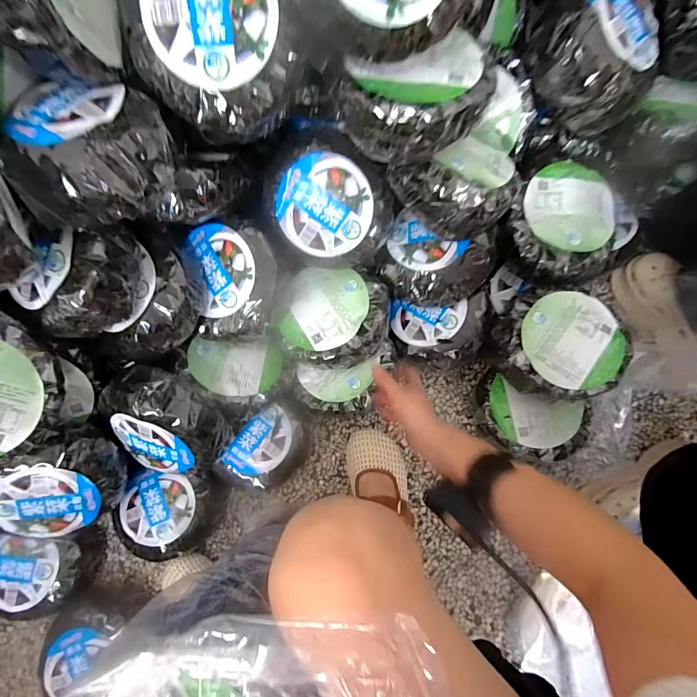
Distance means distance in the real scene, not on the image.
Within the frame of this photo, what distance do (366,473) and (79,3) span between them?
68.9 cm

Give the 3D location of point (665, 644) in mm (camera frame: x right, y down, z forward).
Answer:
(208, 196, 256)

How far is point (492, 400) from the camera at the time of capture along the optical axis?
2.232ft

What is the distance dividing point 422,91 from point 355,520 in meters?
0.43

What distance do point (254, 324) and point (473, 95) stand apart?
392mm

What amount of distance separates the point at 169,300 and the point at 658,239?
34.88 inches

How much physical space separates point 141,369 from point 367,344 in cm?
33.6

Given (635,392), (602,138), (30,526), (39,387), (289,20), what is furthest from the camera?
(635,392)

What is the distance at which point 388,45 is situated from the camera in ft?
1.28

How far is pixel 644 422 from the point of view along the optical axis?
29.96 inches

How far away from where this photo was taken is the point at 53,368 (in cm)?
48.0

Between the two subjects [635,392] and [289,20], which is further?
[635,392]

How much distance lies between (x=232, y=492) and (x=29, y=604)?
1.197 feet

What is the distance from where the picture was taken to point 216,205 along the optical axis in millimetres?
520

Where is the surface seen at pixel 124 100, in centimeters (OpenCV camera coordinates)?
(-23.9, -26.0, 42.0)

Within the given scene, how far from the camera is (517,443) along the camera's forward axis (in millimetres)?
658

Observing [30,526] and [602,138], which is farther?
[602,138]

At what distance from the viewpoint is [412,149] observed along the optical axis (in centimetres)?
46.0

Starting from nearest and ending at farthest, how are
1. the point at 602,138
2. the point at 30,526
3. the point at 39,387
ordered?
the point at 39,387 < the point at 30,526 < the point at 602,138

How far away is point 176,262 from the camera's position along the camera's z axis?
1.748ft

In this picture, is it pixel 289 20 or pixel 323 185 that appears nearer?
pixel 289 20

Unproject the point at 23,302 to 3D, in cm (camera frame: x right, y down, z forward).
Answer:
(-40.1, -5.5, 46.7)

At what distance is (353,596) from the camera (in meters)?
0.25
